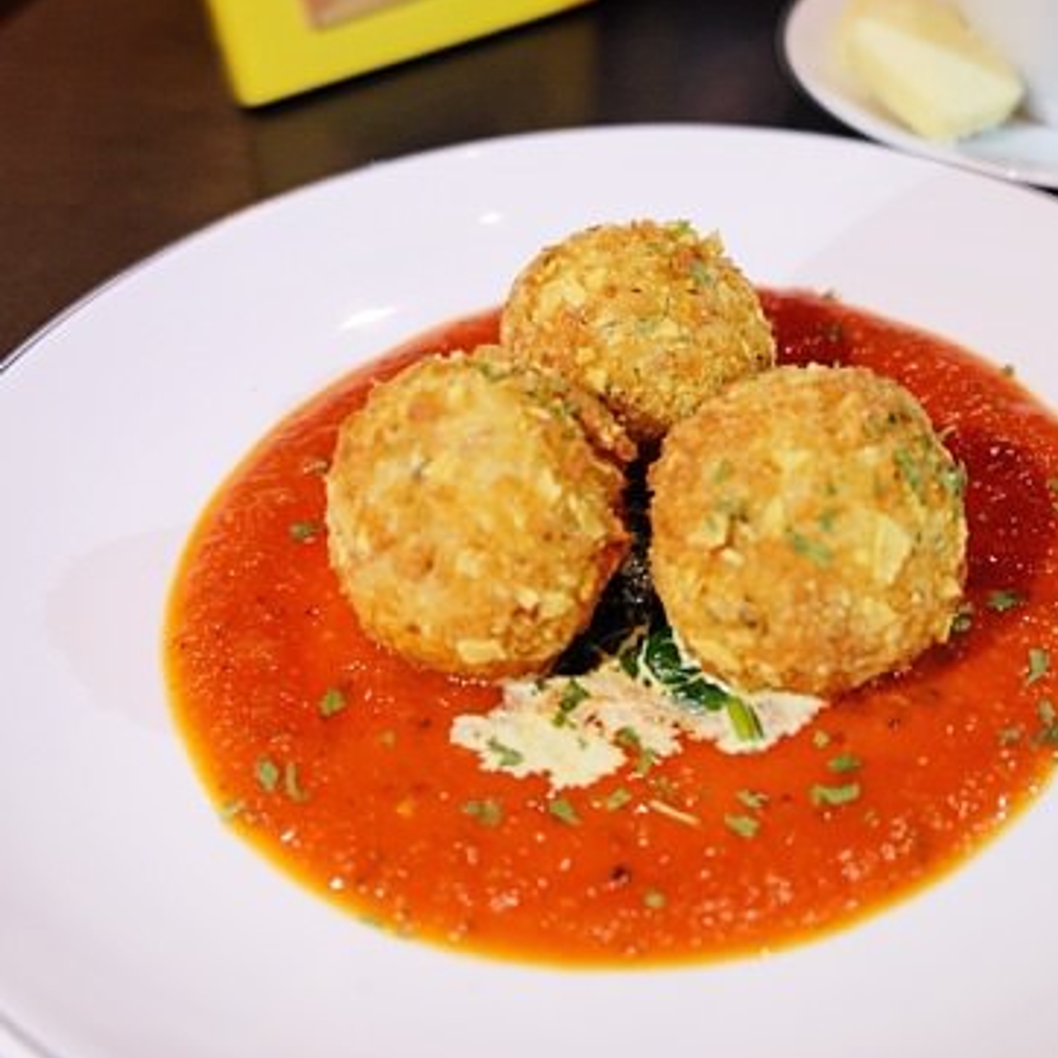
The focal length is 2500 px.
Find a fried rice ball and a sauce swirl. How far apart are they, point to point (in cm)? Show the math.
Fried rice ball: pixel (477, 512), depth ≈ 45.6 cm
Sauce swirl: pixel (699, 808), depth ≈ 43.6 cm
Difference in the image plane ≈ 6.4 cm
Depth difference = 45.6 − 43.6 = 2.0 cm
Total distance = √(difference in the image plane² + depth difference²) = √(6.4² + 2.0²) = 6.7 cm
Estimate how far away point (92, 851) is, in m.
0.424
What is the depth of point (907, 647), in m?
0.456
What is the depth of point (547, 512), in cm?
45.8
